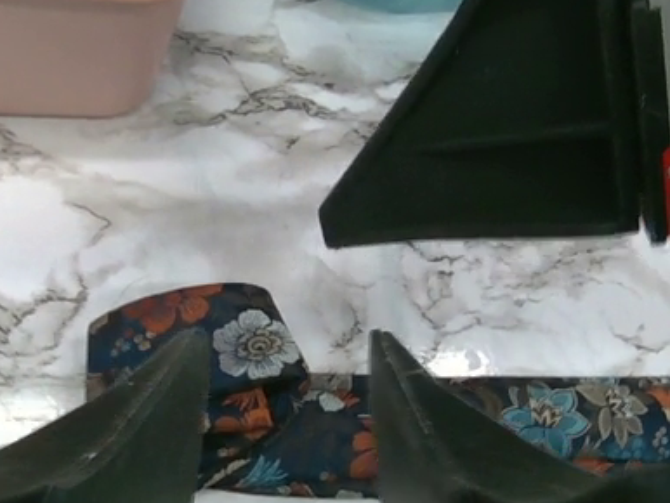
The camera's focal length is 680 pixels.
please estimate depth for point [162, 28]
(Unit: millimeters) 213 mm
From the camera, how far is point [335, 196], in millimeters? 184 mm
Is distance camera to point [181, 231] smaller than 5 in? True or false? false
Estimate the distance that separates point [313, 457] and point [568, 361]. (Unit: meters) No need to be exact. 0.13 m
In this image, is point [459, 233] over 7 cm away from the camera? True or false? true
